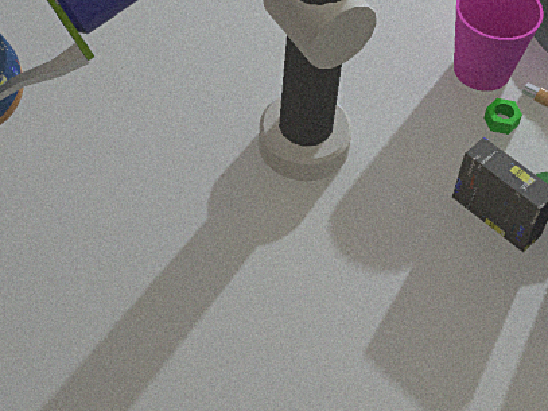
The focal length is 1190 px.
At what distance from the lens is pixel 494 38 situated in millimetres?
1185

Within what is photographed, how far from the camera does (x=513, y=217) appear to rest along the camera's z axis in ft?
3.702

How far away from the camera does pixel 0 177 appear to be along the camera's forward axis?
1.171m

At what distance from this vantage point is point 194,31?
129.7 cm

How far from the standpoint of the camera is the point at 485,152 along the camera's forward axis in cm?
112.6

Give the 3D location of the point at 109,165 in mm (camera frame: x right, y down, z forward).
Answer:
(-165, -40, 1186)

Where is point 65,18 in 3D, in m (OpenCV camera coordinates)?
(-0.148, -0.132, 0.832)

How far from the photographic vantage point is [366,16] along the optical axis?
40.58 inches

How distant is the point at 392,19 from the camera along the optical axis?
1.322 m

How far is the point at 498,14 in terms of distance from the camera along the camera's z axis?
4.143 feet

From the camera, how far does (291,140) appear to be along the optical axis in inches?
45.98
